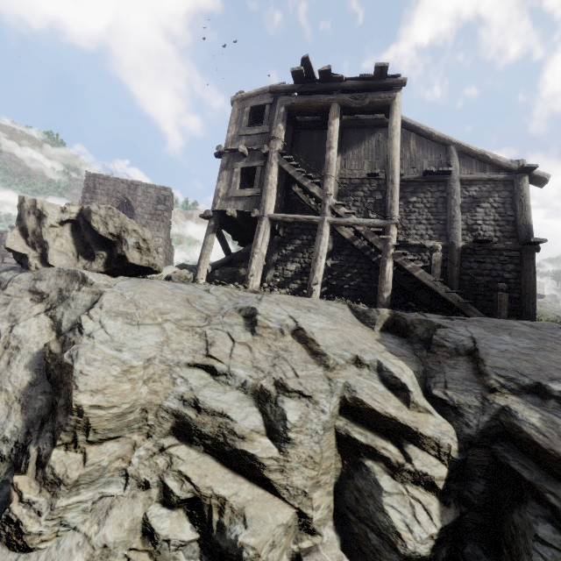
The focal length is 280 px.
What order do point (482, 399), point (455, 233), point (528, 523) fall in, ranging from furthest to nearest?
1. point (455, 233)
2. point (482, 399)
3. point (528, 523)

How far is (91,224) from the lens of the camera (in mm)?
7383

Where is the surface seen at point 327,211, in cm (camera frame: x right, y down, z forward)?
(172, -252, 1029)

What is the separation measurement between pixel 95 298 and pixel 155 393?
8.26 ft

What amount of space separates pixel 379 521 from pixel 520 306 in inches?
391

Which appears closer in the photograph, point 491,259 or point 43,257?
point 43,257

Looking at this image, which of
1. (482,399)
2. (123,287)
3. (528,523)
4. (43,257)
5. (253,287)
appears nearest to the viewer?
(528,523)

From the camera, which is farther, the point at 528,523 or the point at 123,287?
the point at 123,287

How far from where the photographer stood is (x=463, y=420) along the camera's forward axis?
16.6 ft

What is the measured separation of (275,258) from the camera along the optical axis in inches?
503

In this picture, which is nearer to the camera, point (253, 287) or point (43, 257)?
point (43, 257)

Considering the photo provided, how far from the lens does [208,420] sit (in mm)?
4449

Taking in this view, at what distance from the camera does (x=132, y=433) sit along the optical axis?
4.41 meters

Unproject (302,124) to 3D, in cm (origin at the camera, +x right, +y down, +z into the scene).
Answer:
(107, -752, 1348)

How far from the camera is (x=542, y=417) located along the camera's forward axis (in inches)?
177

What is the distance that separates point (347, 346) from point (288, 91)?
10721mm

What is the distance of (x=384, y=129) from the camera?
1266cm

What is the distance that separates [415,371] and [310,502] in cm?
329

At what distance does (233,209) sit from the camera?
11000mm

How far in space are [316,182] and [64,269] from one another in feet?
27.4

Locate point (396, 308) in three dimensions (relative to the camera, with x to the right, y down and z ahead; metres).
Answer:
(4.43, 1.09, 10.69)

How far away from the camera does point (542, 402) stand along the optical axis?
186 inches

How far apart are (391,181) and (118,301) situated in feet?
30.5
